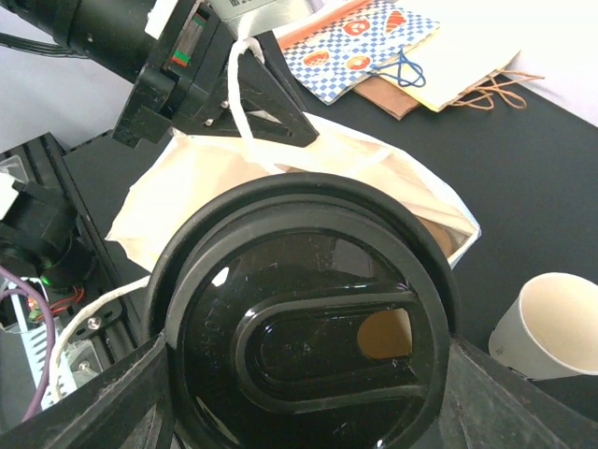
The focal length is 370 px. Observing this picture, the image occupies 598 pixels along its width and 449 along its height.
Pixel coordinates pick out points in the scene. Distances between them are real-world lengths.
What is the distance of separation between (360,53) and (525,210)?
0.397 meters

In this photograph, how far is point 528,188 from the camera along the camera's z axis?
516mm

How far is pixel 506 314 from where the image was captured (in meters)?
0.357

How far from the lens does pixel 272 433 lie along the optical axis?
0.305ft

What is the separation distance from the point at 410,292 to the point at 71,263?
1.510 feet

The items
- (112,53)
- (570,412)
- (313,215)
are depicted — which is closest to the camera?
(570,412)

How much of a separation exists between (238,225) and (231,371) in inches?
1.44

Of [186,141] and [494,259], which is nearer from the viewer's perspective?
[186,141]

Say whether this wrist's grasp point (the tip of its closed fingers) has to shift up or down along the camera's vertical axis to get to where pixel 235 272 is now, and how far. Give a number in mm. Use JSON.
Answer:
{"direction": "up", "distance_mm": 22}

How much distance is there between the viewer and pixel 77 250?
445mm

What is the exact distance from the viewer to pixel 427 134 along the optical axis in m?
0.585

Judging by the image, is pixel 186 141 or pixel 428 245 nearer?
pixel 428 245

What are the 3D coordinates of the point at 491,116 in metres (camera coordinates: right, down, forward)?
(0.324, -0.180, 0.598)

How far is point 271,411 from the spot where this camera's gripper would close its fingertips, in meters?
0.016

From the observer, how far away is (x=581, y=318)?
1.100 ft

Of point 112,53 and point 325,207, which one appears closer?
point 325,207

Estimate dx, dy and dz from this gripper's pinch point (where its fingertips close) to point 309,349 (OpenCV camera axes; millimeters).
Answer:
(1, -2, -2)

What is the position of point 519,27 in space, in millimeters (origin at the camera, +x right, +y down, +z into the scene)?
(382, -336, 613)

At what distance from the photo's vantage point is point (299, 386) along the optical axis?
0.306 feet

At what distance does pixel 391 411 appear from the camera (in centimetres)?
9.4

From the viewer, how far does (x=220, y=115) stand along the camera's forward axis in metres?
0.208

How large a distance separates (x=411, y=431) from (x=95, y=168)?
634 mm

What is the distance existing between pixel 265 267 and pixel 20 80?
68.7 centimetres

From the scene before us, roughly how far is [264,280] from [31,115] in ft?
2.336

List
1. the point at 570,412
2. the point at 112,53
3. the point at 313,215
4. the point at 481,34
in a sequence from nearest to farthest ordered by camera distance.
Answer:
the point at 570,412 < the point at 313,215 < the point at 112,53 < the point at 481,34

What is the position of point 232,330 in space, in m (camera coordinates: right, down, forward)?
(-0.016, 0.026, 0.091)

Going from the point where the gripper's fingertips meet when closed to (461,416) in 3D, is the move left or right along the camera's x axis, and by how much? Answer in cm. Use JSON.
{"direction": "right", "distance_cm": 3.6}
